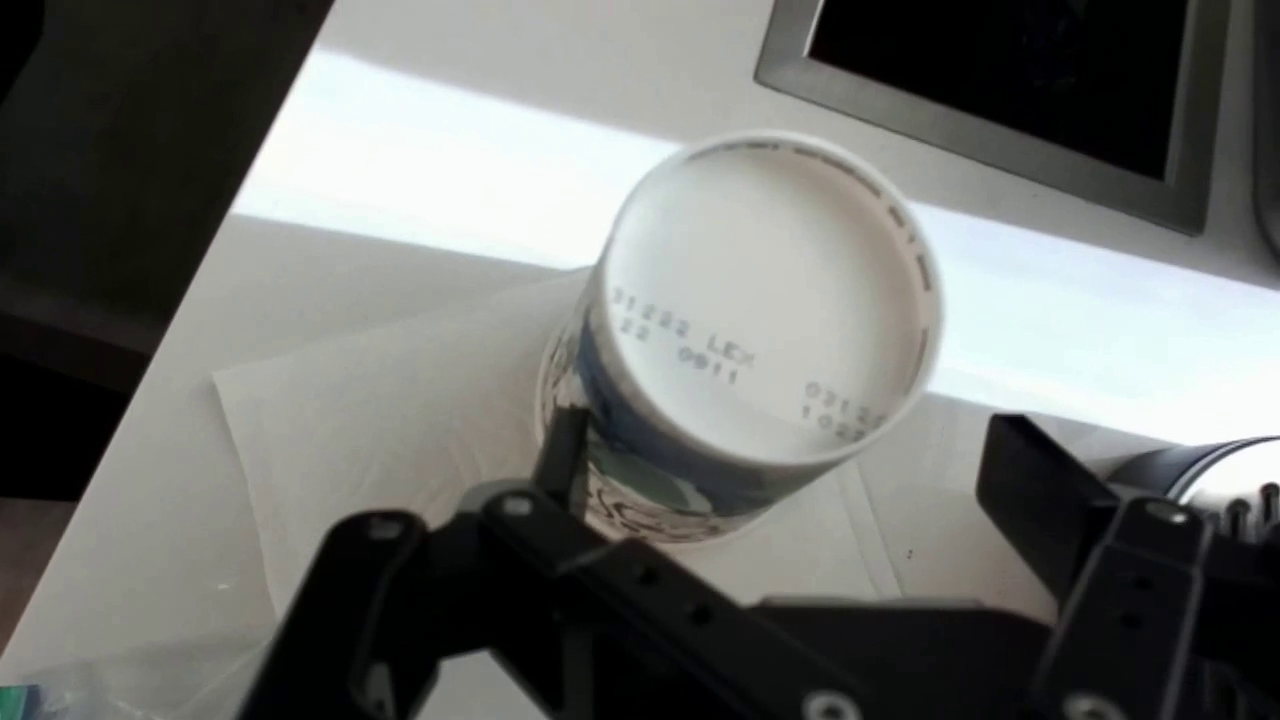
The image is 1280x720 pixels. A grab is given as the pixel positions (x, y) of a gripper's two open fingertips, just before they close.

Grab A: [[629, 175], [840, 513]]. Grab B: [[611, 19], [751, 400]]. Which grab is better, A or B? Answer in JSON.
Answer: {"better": "A", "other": "finger_hits_object"}

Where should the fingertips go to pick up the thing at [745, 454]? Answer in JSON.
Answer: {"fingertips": [[584, 211], [872, 484]]}

